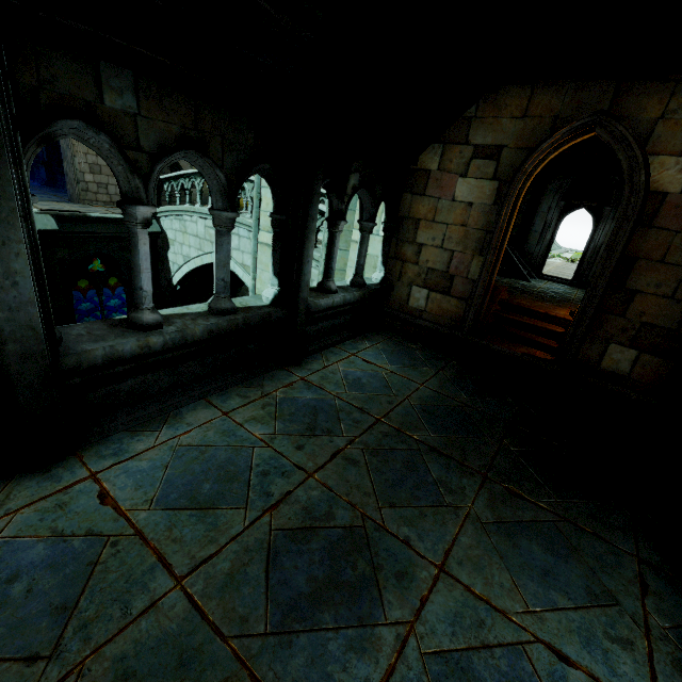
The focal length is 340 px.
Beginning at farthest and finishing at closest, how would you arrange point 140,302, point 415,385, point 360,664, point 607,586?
point 415,385 > point 140,302 > point 607,586 > point 360,664

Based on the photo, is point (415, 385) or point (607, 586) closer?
point (607, 586)

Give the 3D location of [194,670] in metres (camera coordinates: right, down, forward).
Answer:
(-0.83, 1.87, 1.93)

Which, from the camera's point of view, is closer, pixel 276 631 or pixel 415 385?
pixel 276 631

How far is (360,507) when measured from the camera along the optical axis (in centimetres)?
313

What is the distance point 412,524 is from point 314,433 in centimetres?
146

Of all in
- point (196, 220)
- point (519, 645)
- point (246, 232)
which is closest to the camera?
point (519, 645)

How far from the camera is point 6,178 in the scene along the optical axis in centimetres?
226

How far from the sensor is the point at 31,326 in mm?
2631

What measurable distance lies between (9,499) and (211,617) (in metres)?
1.94

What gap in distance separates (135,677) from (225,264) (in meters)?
3.64

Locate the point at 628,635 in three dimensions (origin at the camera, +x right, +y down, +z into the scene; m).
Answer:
(2.07, 2.12, 2.46)

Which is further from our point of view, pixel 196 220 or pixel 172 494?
pixel 196 220

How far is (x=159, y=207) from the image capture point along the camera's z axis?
1352 cm

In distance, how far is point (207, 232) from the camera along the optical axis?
1179cm

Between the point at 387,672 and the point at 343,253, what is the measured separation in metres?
7.45

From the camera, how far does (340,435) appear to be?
4035mm

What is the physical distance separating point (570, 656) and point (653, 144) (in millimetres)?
6262

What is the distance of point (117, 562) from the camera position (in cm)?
239

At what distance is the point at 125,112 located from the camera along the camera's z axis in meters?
2.87

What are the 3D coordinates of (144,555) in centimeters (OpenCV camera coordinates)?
(-142, 155, 246)

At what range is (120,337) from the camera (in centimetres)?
341

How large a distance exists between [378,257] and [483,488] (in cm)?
552
